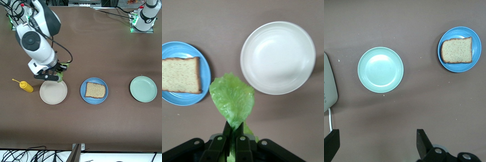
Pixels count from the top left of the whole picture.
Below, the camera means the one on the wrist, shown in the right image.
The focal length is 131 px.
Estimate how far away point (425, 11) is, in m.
0.566
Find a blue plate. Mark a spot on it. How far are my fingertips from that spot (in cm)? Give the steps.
Where the fingertips would meet: at (378, 131), depth: about 16.4 cm
Blue plate: at (477, 39), depth: about 56.9 cm
Forward = object depth - fingertip depth = 56.9 - 16.4 = 40.5 cm
Right of the fingertips: about 41.0 cm
Down from the fingertips: about -25.2 cm
Total distance = sqrt(forward^2 + right^2 + down^2) = sqrt(40.5^2 + 41.0^2 + (-25.2)^2) = 62.9 cm
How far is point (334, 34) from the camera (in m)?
0.559
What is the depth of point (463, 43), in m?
0.567
